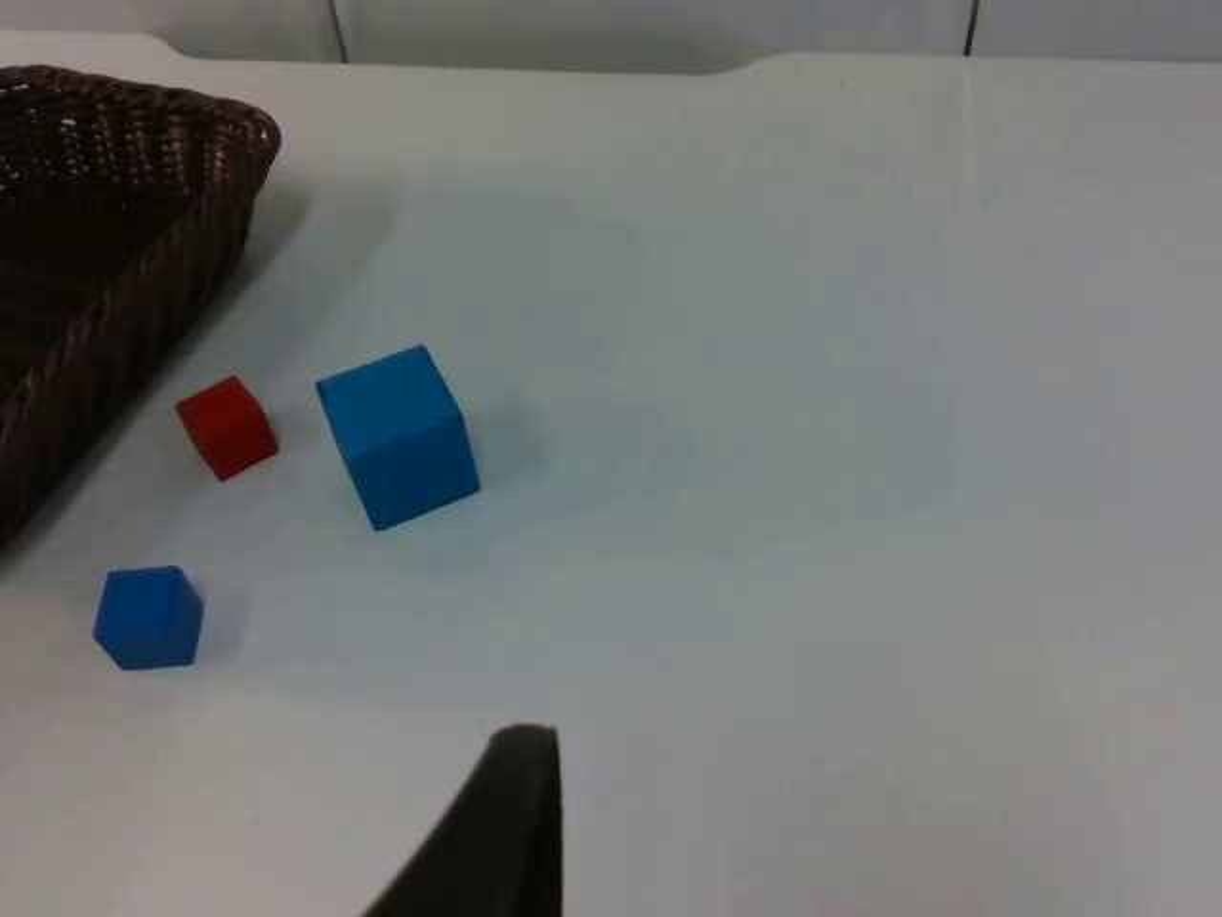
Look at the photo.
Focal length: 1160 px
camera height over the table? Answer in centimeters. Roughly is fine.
38 centimetres
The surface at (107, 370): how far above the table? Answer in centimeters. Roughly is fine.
4 centimetres
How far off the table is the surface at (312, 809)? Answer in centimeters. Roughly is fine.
0 centimetres
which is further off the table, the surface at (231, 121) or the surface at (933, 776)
the surface at (231, 121)
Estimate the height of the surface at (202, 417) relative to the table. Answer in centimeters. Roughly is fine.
3 centimetres
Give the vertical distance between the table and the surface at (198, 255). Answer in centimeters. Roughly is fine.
4 centimetres
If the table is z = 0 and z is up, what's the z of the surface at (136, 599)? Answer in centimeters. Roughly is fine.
3 centimetres
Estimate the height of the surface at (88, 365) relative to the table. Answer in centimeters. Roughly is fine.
6 centimetres
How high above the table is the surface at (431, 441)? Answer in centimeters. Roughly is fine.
4 centimetres
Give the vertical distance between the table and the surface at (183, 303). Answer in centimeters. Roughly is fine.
3 centimetres
